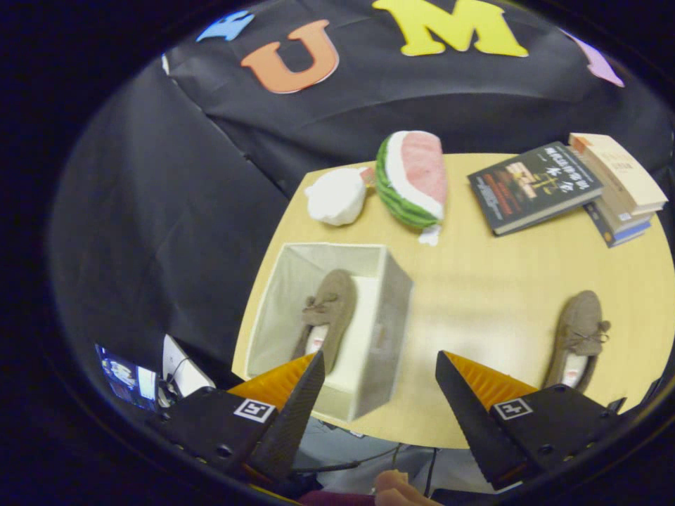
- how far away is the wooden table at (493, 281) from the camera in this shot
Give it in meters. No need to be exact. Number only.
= 0.33
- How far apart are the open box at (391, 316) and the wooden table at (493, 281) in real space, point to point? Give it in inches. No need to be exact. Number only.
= 8
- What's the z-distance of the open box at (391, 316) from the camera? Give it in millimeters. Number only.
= 298
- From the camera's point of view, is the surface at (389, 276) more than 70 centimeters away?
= No
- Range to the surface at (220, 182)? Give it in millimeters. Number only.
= 873
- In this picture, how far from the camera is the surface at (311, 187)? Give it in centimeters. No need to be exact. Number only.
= 60
